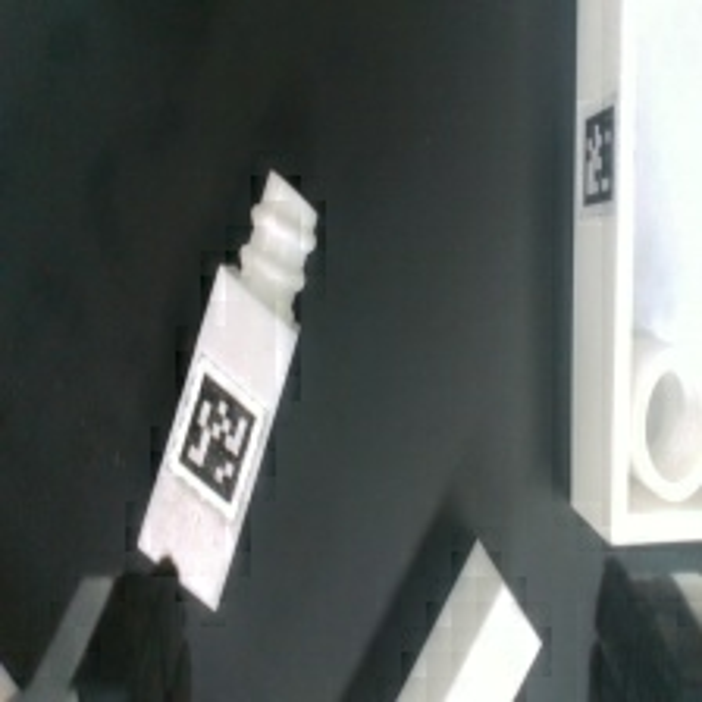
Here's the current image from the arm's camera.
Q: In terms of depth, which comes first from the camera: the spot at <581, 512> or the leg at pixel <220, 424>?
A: the leg at pixel <220, 424>
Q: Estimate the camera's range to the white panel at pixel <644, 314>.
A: 20.7 centimetres
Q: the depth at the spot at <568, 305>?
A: 20.8 centimetres
